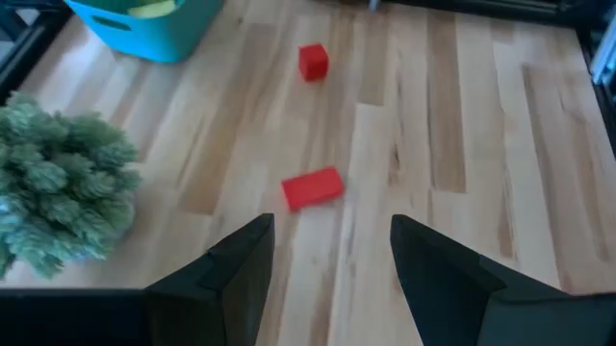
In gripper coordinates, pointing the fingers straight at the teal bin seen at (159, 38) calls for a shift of 185 millimeters left and 83 millimeters up.
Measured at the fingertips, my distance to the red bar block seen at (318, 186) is 216 millimeters.
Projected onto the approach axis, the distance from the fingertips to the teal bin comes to 293 millimeters.
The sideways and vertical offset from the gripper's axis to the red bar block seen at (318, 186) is 3 millimeters left and 66 millimeters down.
